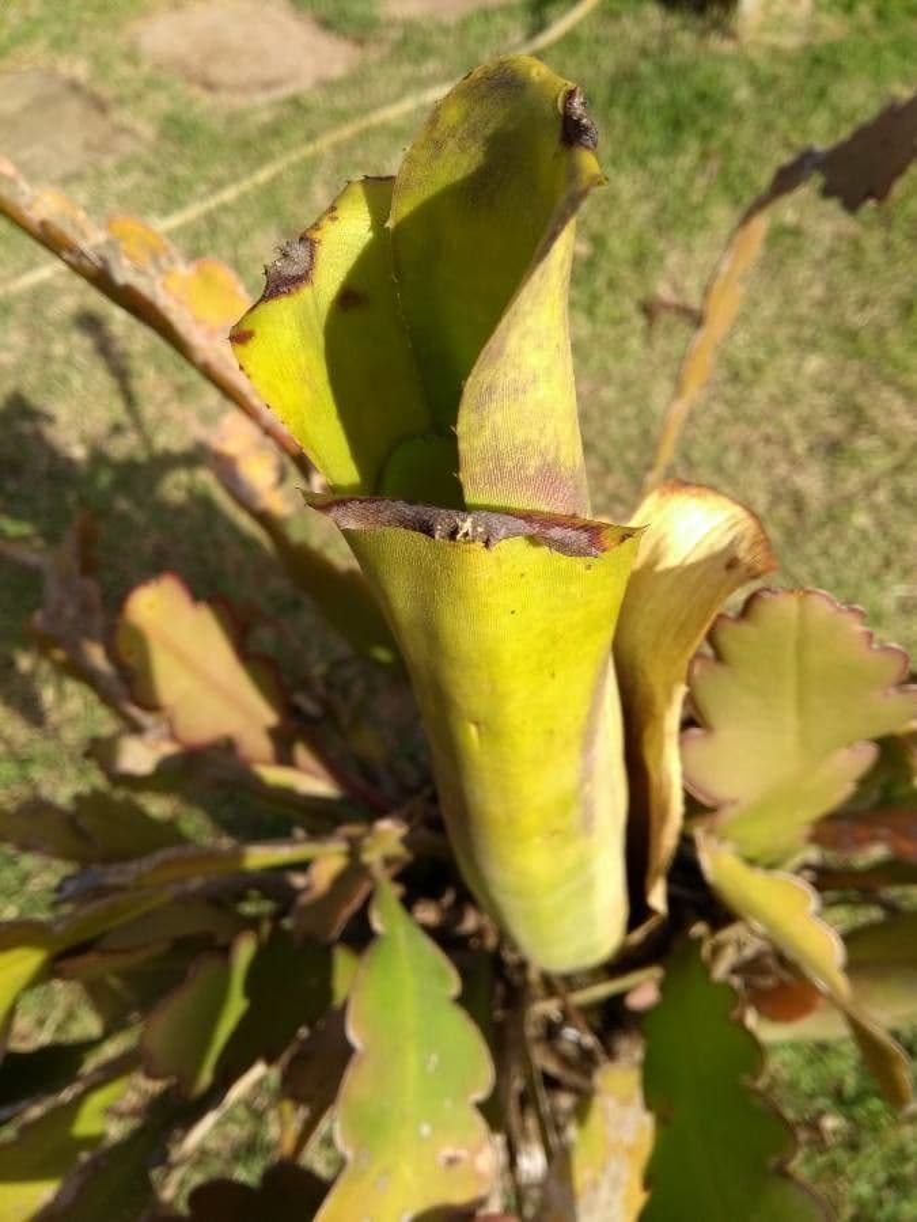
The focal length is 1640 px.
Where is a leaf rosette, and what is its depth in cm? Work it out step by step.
Location: (496, 497)
Opposite edges: (421, 131), (598, 959)
Span in pixels = √((598 − 421)² + (959 − 131)²) = 847 px
True span ≈ 24.3 cm
Distance from the camera = focal length × true span / span in pixels = 1640 × 24.3 / 847 = 47.1 cm
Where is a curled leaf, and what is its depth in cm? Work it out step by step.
Location: (667, 644)
Opposite edges: (651, 904), (700, 489)
Span in pixels = √((700 − 651)² + (904 − 489)²) = 418 px
True span ≈ 14.9 cm
Distance from the camera = focal length × true span / span in pixels = 1640 × 14.9 / 418 = 58.5 cm
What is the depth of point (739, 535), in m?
0.550
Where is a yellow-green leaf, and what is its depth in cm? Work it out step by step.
Location: (516, 705)
Opposite edges: (468, 513), (586, 966)
Span in pixels = √((586 − 468)² + (966 − 513)²) = 468 px
True span ≈ 14.6 cm
Distance from the camera = focal length × true span / span in pixels = 1640 × 14.6 / 468 = 51.2 cm
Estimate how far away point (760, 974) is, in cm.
80.3
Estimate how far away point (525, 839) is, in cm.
59.0
